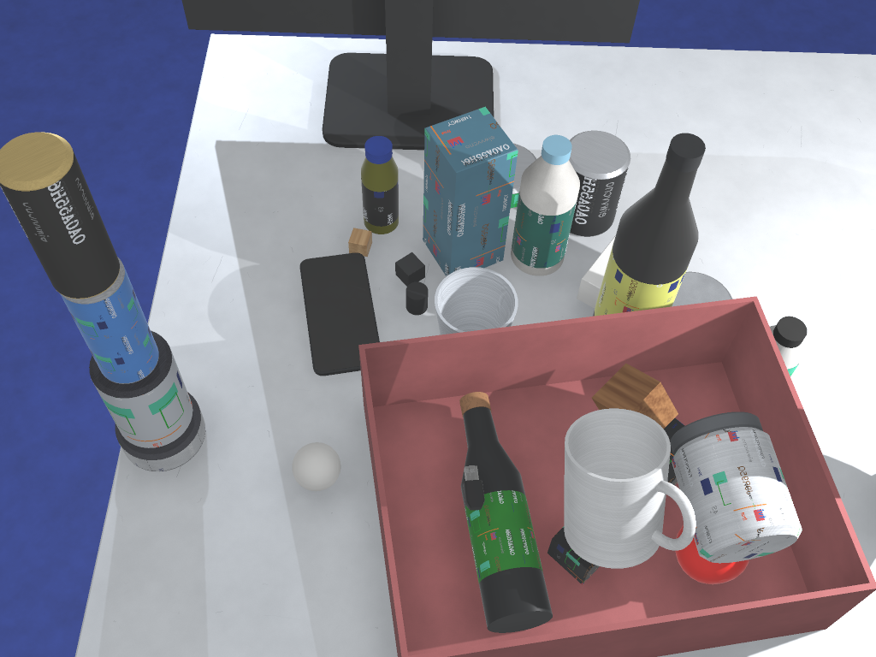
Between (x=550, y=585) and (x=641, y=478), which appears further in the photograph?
(x=550, y=585)

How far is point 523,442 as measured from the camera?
3.269 ft

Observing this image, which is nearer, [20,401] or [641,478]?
[641,478]

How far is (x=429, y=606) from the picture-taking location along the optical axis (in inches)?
35.46

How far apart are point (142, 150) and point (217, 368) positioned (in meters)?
1.444

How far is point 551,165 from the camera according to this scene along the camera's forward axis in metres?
0.990

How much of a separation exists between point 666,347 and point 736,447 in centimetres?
20.6

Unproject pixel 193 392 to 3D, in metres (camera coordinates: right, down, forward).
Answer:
(-0.260, 0.068, 1.022)

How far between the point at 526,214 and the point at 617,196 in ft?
0.421

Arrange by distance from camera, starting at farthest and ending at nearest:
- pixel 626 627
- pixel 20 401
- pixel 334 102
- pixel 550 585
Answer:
1. pixel 20 401
2. pixel 334 102
3. pixel 550 585
4. pixel 626 627

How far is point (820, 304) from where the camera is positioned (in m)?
1.106

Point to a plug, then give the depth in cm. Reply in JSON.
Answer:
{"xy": [473, 488], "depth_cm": 89.2}

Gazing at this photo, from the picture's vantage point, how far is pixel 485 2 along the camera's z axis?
1127 millimetres

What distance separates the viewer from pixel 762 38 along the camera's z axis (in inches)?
102.41

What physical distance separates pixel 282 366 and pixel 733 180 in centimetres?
60.9

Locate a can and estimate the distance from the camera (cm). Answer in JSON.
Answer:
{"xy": [598, 180], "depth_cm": 106.3}

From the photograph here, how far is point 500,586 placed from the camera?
856mm

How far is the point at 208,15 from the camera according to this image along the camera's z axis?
1.150 m

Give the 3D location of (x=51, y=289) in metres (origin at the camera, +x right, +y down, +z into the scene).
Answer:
(-0.840, -0.085, 2.091)
